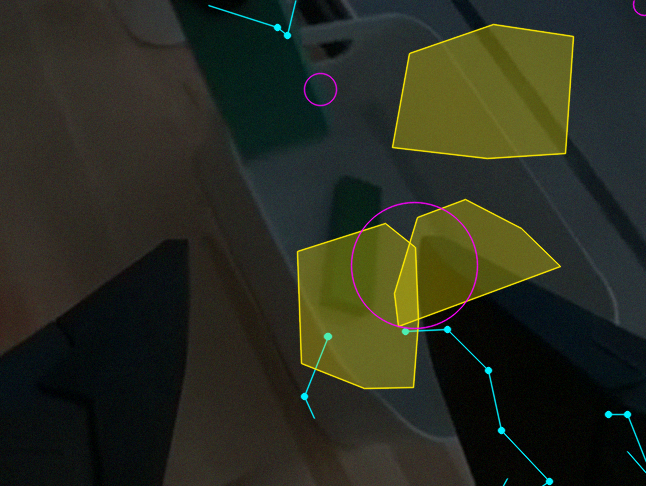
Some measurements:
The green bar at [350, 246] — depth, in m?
0.349 metres

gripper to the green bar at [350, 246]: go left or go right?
right

